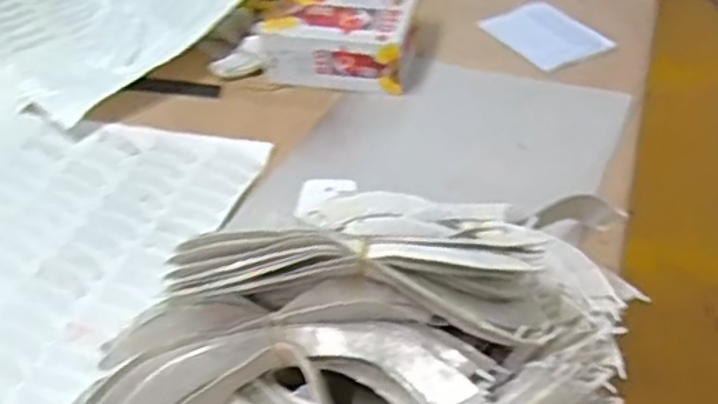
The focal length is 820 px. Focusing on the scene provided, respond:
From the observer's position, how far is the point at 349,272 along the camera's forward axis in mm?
529

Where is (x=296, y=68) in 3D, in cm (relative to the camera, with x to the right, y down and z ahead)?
(-6.7, -14.4, 88.7)

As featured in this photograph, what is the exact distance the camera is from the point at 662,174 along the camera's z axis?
1.87 meters

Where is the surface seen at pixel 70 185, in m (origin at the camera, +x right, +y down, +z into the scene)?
(-0.277, -0.016, 0.798)

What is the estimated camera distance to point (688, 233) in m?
1.83

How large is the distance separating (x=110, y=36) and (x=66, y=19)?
0.11 m

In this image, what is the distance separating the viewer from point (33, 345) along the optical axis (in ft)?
2.11

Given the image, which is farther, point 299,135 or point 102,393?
point 299,135

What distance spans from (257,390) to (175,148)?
0.35 m

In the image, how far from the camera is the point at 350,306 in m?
0.54

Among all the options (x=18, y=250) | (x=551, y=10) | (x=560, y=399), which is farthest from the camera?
(x=551, y=10)

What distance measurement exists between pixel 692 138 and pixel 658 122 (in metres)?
0.09

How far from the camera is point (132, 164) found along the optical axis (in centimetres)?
81.9

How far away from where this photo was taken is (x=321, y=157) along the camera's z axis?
0.81 metres

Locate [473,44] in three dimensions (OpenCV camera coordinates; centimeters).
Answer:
(13.7, -18.8, 97.7)

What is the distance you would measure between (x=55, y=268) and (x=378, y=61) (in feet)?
1.23

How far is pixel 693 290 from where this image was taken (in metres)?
1.54

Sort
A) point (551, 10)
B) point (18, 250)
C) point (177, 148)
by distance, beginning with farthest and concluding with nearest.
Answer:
point (551, 10), point (177, 148), point (18, 250)

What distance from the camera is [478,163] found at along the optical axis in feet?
2.65

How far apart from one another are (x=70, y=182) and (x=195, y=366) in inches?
13.65

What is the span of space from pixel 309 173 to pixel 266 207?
67 millimetres

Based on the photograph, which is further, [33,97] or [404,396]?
[33,97]

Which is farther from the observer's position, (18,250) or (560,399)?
(18,250)
